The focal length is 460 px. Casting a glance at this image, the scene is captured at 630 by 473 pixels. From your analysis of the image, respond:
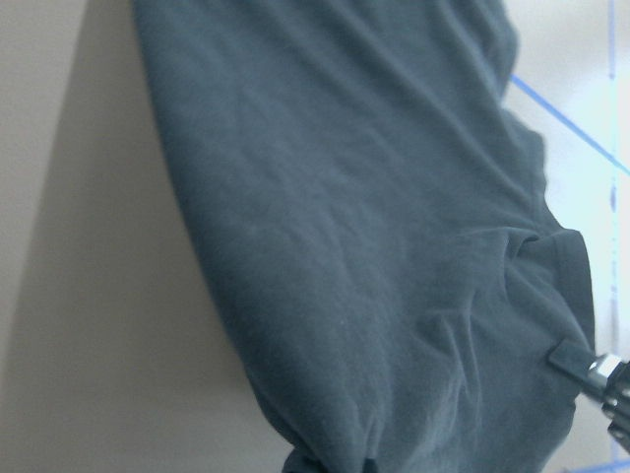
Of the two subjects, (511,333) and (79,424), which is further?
(511,333)

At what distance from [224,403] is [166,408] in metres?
0.031

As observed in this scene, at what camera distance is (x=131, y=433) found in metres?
0.210

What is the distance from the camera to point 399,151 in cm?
32.3

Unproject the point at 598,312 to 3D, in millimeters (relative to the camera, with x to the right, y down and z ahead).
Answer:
(340, 88, 548)

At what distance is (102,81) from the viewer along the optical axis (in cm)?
21.4

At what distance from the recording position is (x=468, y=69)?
38.5 centimetres

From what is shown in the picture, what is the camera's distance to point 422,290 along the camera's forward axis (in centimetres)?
31.0

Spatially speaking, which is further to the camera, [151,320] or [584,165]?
[584,165]

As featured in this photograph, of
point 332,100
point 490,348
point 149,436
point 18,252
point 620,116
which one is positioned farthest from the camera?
point 620,116

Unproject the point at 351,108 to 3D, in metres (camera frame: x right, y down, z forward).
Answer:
(0.024, -0.085, 0.299)

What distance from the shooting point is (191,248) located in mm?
234

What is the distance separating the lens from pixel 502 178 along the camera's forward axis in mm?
392

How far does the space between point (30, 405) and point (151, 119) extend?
0.138 metres

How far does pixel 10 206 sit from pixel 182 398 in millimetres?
116

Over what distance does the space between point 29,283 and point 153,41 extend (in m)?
0.124

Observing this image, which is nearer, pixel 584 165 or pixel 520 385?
pixel 520 385

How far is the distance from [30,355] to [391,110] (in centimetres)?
25.8

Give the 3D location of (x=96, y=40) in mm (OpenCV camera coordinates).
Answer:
(-103, -93, 214)

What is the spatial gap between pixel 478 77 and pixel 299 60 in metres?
0.192

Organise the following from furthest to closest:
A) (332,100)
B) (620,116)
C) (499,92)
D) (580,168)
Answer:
(620,116), (580,168), (499,92), (332,100)

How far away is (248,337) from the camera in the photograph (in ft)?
0.654

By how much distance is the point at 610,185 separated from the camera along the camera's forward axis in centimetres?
61.0
